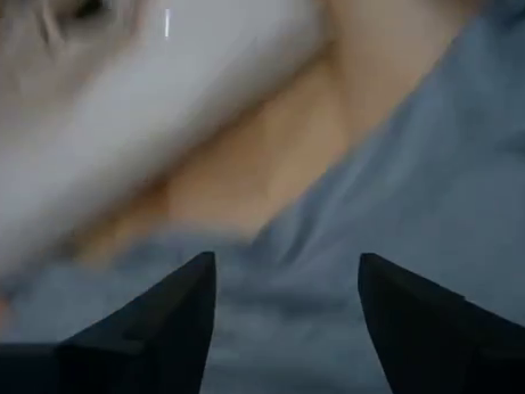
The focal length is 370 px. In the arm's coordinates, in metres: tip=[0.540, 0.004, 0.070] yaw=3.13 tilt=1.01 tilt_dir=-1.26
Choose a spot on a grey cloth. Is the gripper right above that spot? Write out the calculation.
Grey cloth: pixel (476, 191)
Spot straight below the gripper: (349, 323)
Error right in the image ~ 0.061 m
Error up in the image ~ 0.046 m
Image right, in the arm's axes = (cos(yaw), sin(yaw)) = (cos(3.13), sin(3.13)) = (-1.000, 0.012)
Image up, in the arm's axes = (-sin(yaw), cos(yaw)) = (-0.012, -1.000)
Move = error right * image right + error up * image up = 0.061 * (-1.000, 0.012) + 0.046 * (-0.012, -1.000) = (-0.062, -0.045) m
New position = tip + move = (0.540, 0.004) + (-0.062, -0.045) = (0.478, -0.041) m
Length of the move = sqrt((-0.062)**2 + (-0.045)**2) = 0.077 m
Lined up (within 0.02 m)? 0.077 >= 0.02, so no
